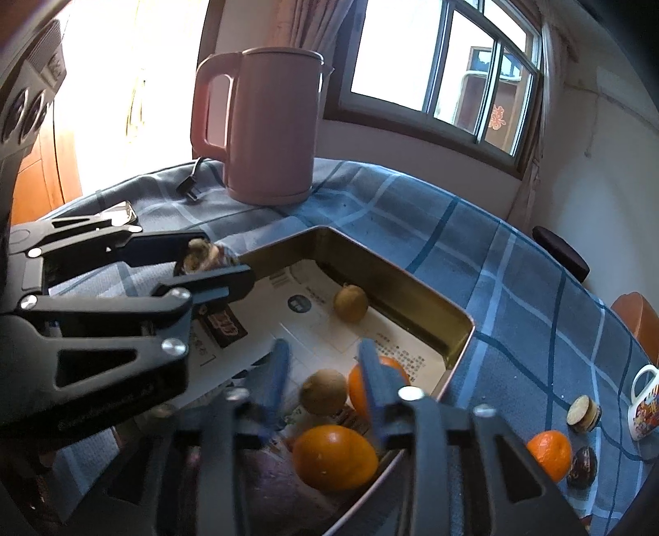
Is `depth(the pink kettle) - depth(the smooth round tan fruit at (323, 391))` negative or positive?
positive

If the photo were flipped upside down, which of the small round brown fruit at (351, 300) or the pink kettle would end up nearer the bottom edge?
the pink kettle

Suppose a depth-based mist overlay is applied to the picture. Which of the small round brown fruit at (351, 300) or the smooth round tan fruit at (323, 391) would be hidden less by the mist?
the smooth round tan fruit

